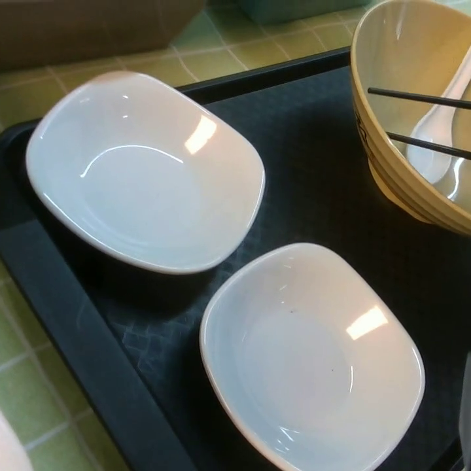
Give me the direct distance from the white plate located at <310, 355> to the bowl located at <147, 172>.
149 mm

Ignore everything else; how wide is the bowl located at <147, 172>?
126 mm

